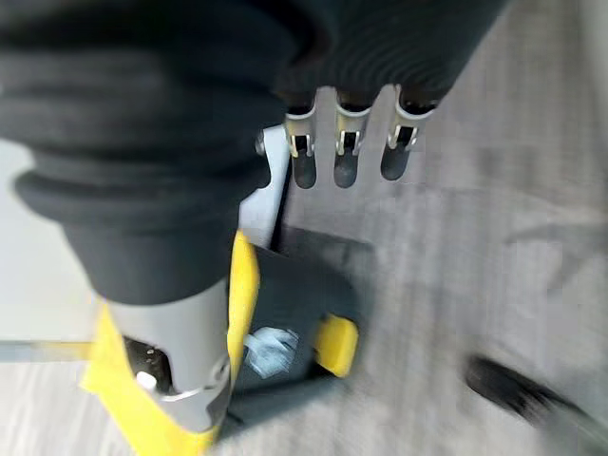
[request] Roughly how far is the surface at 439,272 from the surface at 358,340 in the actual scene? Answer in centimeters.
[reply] My estimate is 21.9 centimeters.
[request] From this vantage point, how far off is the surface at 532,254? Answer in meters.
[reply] Around 0.516 meters.
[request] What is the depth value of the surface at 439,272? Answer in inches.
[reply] About 23.2 inches.
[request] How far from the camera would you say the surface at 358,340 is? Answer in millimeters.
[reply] It's roughly 643 millimeters from the lens.
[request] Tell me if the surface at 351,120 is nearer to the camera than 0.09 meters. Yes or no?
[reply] No
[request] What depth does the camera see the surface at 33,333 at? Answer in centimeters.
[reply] Its depth is about 44.3 centimeters.
